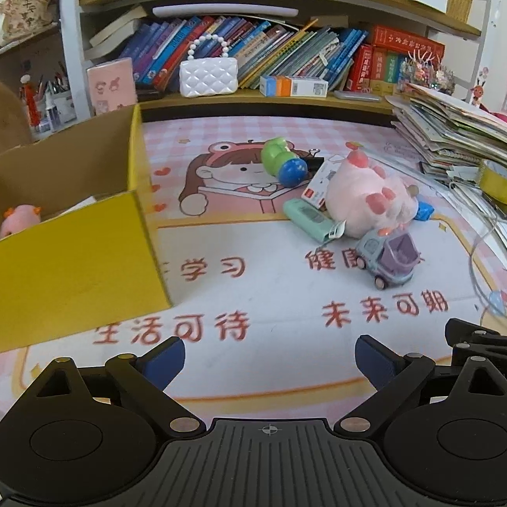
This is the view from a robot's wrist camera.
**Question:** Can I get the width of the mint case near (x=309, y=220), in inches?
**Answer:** Roughly 1.2 in

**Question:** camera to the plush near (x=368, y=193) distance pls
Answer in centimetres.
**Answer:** Roughly 26.3 cm

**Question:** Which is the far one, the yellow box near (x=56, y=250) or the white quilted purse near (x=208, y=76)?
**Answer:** The white quilted purse

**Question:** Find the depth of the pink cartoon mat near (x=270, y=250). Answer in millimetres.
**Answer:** Roughly 298 mm

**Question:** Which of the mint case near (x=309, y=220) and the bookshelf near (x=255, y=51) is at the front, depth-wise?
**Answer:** The mint case

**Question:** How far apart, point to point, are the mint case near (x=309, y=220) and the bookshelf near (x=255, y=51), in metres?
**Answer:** Roughly 0.507 m

